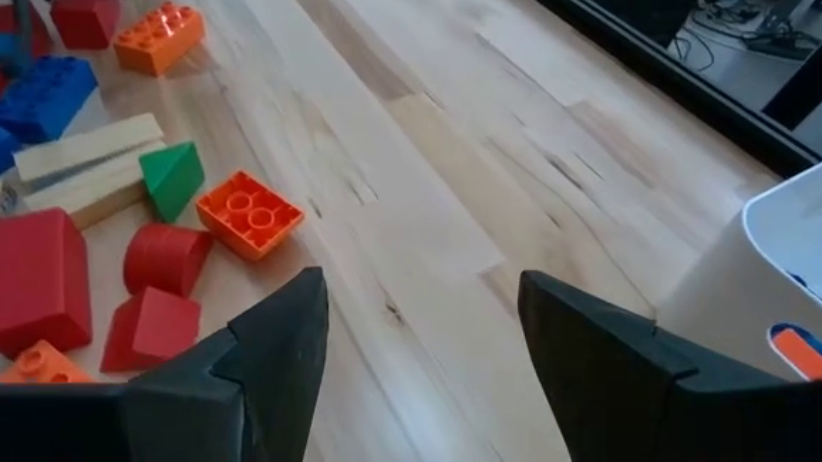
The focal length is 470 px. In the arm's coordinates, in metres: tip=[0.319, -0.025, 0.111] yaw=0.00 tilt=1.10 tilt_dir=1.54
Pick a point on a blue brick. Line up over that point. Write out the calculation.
Blue brick: pixel (34, 108)
Where the gripper would land: (392, 440)
Offset right in the image ≈ -0.211 m
Offset up in the image ≈ 0.164 m
Image right, in the arm's axes = (cos(yaw), sin(yaw)) = (cos(0.00), sin(0.00)) = (1.000, 0.000)
Image up, in the arm's axes = (-sin(yaw), cos(yaw)) = (0.000, 1.000)
Move = offset right × image right + offset up × image up = -0.211 × (1.000, 0.000) + 0.164 × (0.000, 1.000) = (-0.211, 0.164) m
Target = tip + move = (0.319, -0.025) + (-0.211, 0.164) = (0.108, 0.139) m
Length of the move = √((-0.211)² + 0.164²) = 0.267 m
Already lined up (within 0.02 m)? 0.267 ≥ 0.02, so no
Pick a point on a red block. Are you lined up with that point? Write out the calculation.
Red block: pixel (39, 297)
Where the gripper would land: (392, 440)
Offset right in the image ≈ -0.148 m
Offset up in the image ≈ 0.041 m
Image right, in the arm's axes = (cos(yaw), sin(yaw)) = (cos(0.00), sin(0.00)) = (1.000, 0.000)
Image up, in the arm's axes = (-sin(yaw), cos(yaw)) = (0.000, 1.000)
Move = offset right × image right + offset up × image up = -0.148 × (1.000, 0.000) + 0.041 × (0.000, 1.000) = (-0.148, 0.041) m
Target = tip + move = (0.319, -0.025) + (-0.148, 0.041) = (0.171, 0.016) m
Length of the move = √((-0.148)² + 0.041²) = 0.154 m
Lined up (within 0.02 m)? 0.154 ≥ 0.02, so no
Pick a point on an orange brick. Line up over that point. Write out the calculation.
Orange brick: pixel (152, 44)
Where the gripper would land: (392, 440)
Offset right in the image ≈ -0.170 m
Offset up in the image ≈ 0.244 m
Image right, in the arm's axes = (cos(yaw), sin(yaw)) = (cos(0.00), sin(0.00)) = (1.000, 0.000)
Image up, in the arm's axes = (-sin(yaw), cos(yaw)) = (0.000, 1.000)
Move = offset right × image right + offset up × image up = -0.170 × (1.000, 0.000) + 0.244 × (0.000, 1.000) = (-0.170, 0.244) m
Target = tip + move = (0.319, -0.025) + (-0.170, 0.244) = (0.149, 0.219) m
Length of the move = √((-0.170)² + 0.244²) = 0.297 m
Already lined up (within 0.02 m)? 0.297 ≥ 0.02, so no
